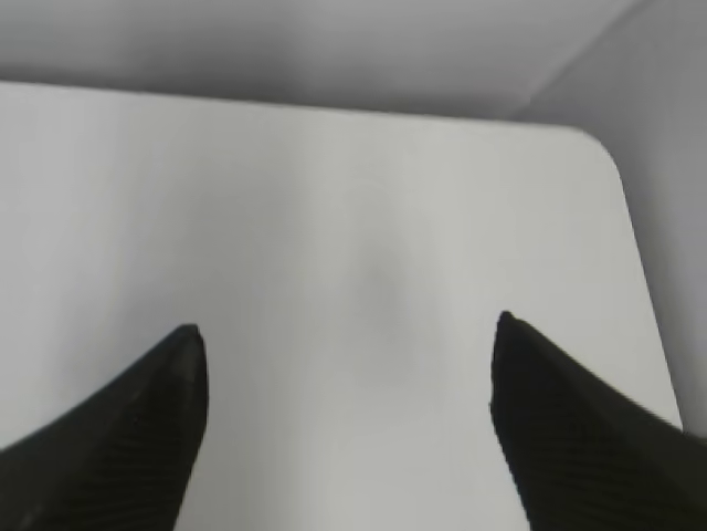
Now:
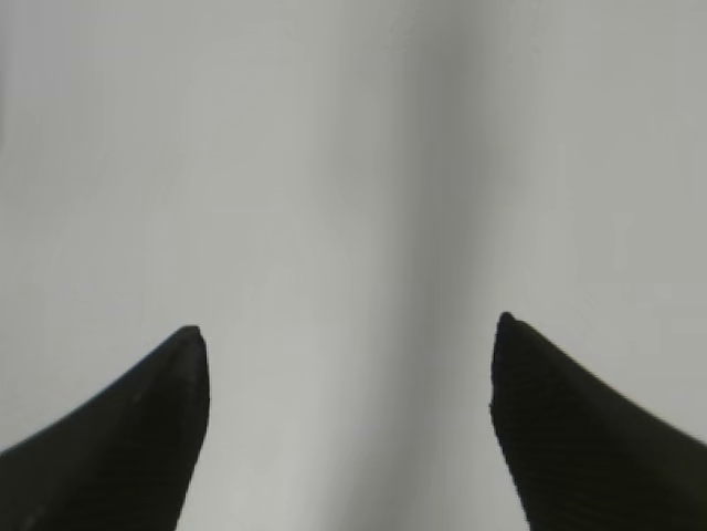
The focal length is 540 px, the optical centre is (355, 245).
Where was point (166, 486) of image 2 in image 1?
on the gripper
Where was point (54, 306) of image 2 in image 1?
out of view
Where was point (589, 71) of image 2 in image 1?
[454, 294]
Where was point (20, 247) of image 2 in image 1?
out of view
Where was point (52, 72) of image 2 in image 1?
out of view
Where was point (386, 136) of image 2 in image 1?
hidden
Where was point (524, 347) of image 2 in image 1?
on the gripper
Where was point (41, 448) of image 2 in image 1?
on the gripper
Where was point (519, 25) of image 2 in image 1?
[348, 237]
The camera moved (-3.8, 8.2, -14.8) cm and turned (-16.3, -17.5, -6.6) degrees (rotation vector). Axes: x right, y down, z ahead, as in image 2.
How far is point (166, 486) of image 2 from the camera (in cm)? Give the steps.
In image 1: it moves with the camera, so can't triangulate
Depth ≈ 9.6 cm
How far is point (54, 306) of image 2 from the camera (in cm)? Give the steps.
In image 1: out of view, so can't triangulate
Depth ≈ 36.7 cm
